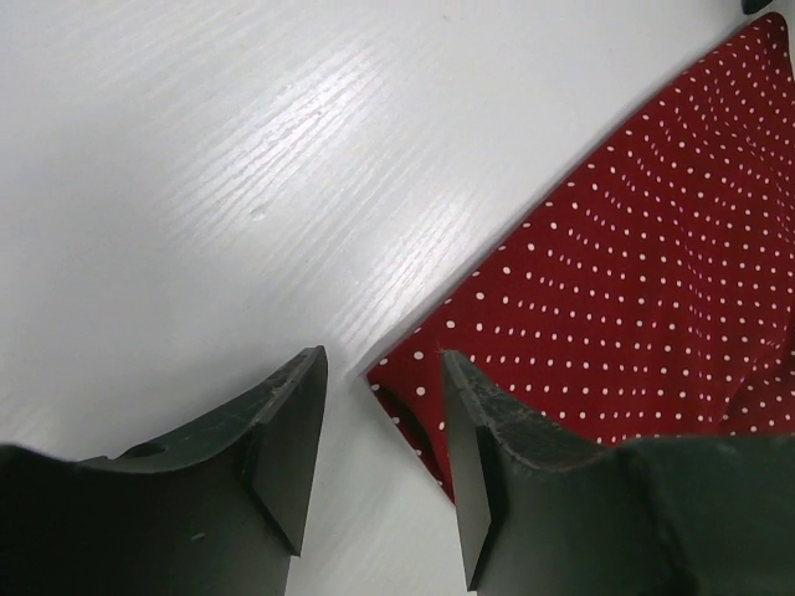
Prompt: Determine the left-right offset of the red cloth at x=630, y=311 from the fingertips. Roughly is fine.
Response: Estimate: 0.13 m right.

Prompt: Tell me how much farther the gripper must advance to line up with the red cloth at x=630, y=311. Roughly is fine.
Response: Something like 0.07 m.

